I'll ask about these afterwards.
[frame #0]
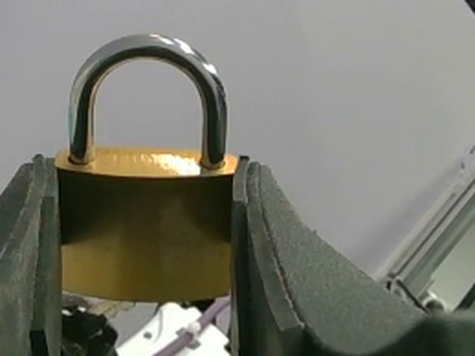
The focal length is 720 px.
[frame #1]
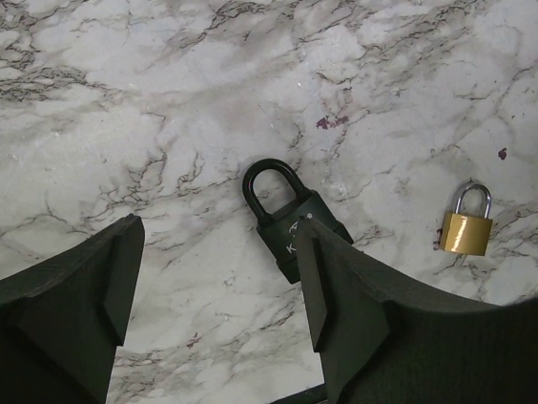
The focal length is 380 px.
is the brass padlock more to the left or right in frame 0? Left.
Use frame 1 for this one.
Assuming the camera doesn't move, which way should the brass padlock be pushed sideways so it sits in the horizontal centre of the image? Left.
